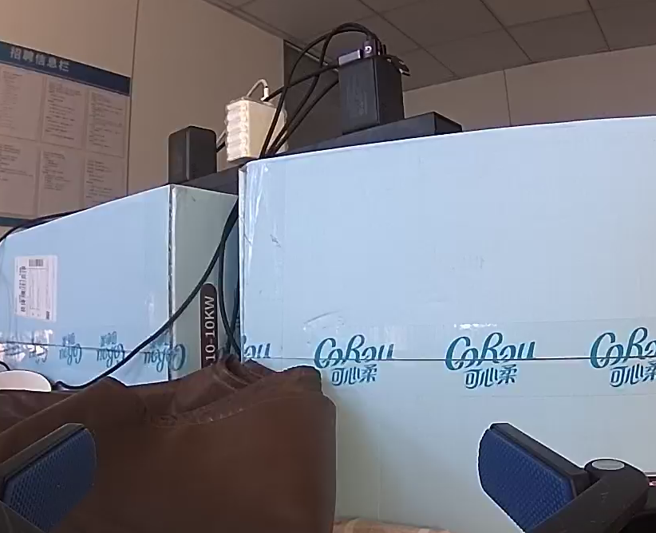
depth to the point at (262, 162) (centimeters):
41
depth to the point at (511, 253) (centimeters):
34
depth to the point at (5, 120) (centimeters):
211
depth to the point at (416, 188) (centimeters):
37
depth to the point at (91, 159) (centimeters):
245
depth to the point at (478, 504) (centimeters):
33
